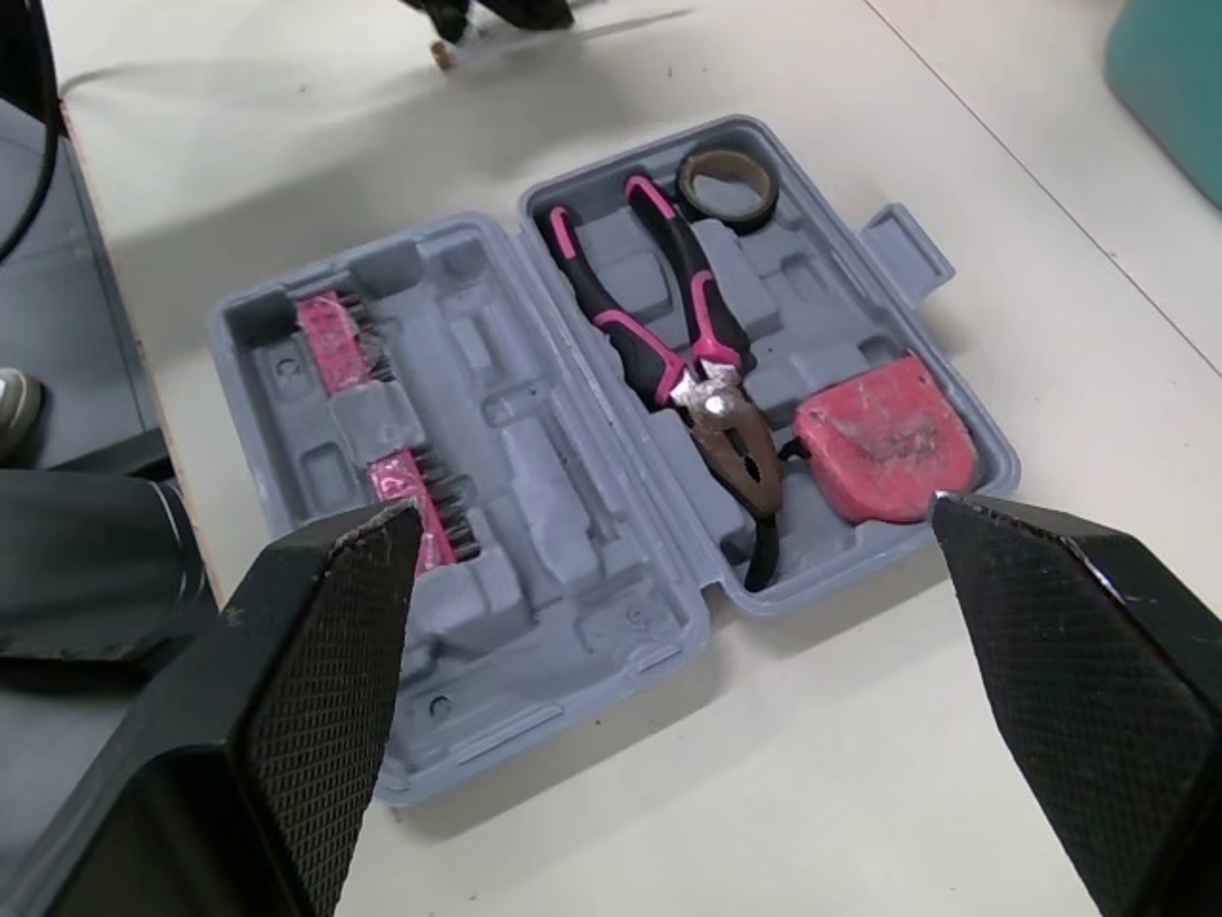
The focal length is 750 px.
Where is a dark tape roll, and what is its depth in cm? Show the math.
Location: (722, 163)
Opposite edges: (679, 167), (774, 207)
Size in pixels = √((774 - 679)² + (207 - 167)²) = 103 px
Physical size ≈ 4.5 cm
Depth = focal length · physical size / size in pixels = 750 · 4.5 / 103 = 32.8 cm
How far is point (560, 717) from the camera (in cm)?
22.8
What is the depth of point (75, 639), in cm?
38.1
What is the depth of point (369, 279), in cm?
30.0
